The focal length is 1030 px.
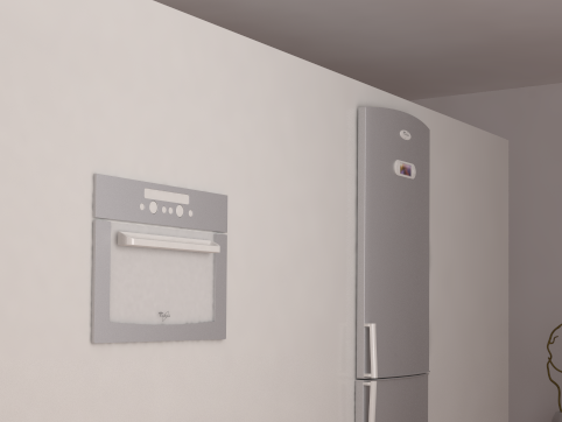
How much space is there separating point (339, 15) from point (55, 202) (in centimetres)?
264

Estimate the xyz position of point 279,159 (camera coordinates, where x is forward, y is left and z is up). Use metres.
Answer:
(3.56, 0.01, 0.18)

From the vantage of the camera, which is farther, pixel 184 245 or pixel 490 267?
pixel 490 267

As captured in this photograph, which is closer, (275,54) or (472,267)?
(275,54)

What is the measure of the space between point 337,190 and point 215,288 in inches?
34.7

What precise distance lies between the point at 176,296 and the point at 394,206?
1.39 m

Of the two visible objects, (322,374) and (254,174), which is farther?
(322,374)

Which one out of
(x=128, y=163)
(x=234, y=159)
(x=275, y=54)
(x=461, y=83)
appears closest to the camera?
(x=128, y=163)

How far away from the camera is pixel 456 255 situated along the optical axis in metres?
4.84

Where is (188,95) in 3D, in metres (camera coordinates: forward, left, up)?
(3.14, 0.28, 0.35)

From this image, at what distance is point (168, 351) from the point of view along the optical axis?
300 cm

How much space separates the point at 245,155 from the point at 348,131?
0.72 m

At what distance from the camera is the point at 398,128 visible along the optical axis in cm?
421

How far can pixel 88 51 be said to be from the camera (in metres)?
2.77

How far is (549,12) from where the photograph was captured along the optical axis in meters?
4.93

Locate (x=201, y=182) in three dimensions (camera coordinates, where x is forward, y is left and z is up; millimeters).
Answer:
(3173, 246, 87)

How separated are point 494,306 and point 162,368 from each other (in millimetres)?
2671

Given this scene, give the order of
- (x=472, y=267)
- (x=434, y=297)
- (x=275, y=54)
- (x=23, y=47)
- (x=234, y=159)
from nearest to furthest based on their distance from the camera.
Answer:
(x=23, y=47), (x=234, y=159), (x=275, y=54), (x=434, y=297), (x=472, y=267)

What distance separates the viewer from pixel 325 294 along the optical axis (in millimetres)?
3798

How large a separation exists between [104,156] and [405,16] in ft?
8.38

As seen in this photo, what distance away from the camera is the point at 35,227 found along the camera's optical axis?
2568 millimetres

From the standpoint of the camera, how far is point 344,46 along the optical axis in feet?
18.1

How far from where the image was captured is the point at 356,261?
401 cm
